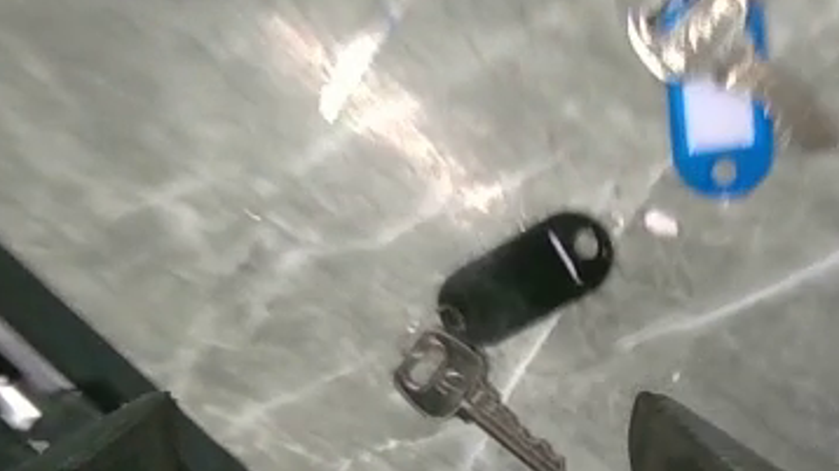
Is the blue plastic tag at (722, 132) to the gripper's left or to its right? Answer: I'm going with right.
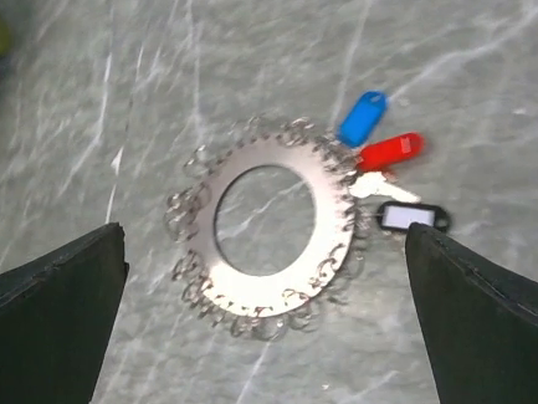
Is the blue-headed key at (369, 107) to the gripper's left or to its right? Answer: I'm going with right.
